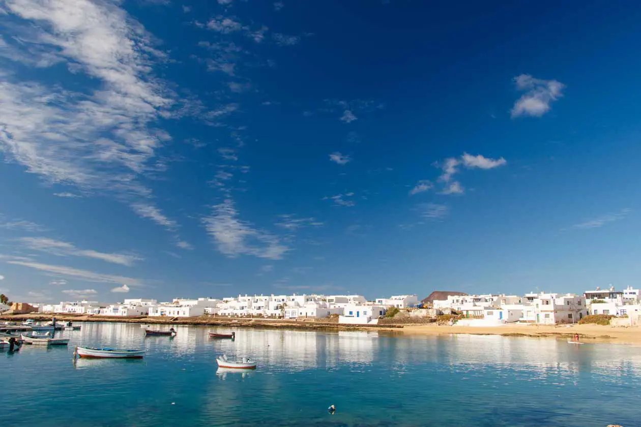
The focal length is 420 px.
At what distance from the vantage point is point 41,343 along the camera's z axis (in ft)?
195

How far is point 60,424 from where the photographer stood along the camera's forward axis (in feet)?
70.3

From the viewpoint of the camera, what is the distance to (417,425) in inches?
861

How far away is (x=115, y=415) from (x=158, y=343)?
4418 cm

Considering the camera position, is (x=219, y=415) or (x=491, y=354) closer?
(x=219, y=415)

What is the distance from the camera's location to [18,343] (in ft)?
181

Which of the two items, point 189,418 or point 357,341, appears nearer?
point 189,418

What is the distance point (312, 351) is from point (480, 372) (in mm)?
23564

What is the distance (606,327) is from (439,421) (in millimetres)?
70553

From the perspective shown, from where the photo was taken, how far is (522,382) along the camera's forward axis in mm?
33250

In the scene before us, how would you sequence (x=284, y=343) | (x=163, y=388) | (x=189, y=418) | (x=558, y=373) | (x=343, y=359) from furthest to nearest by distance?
(x=284, y=343), (x=343, y=359), (x=558, y=373), (x=163, y=388), (x=189, y=418)

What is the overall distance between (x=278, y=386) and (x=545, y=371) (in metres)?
24.2

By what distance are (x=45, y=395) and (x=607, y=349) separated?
60.7 meters

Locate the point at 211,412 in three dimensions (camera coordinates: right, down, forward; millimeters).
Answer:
(-6275, 11477, 24172)

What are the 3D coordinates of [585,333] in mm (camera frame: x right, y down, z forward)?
(45336, 20560, 71500)

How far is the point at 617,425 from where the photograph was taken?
21.8 meters

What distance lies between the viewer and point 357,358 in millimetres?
47656

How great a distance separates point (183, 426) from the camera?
21125mm

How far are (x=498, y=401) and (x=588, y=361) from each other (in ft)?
76.0

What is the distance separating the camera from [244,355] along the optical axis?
49562 mm

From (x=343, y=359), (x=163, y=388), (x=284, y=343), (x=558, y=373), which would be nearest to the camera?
(x=163, y=388)

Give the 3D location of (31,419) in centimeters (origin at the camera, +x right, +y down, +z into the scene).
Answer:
(-1551, 1106, 2244)

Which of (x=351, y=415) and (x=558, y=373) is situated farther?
(x=558, y=373)
